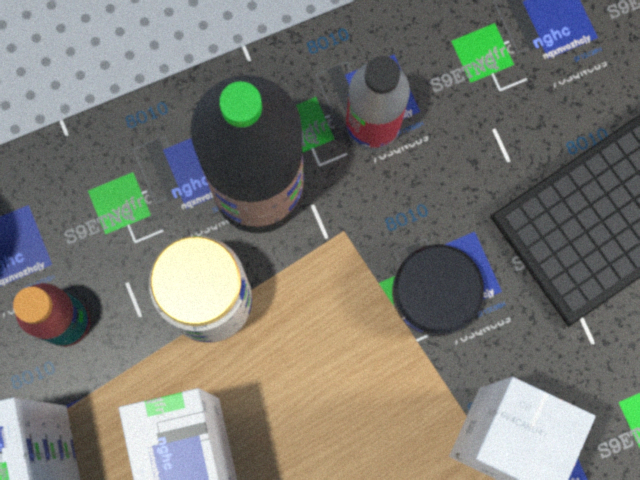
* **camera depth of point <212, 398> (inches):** 42.7
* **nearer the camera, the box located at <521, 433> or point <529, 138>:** box located at <521, 433>
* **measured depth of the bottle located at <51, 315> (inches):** 41.6
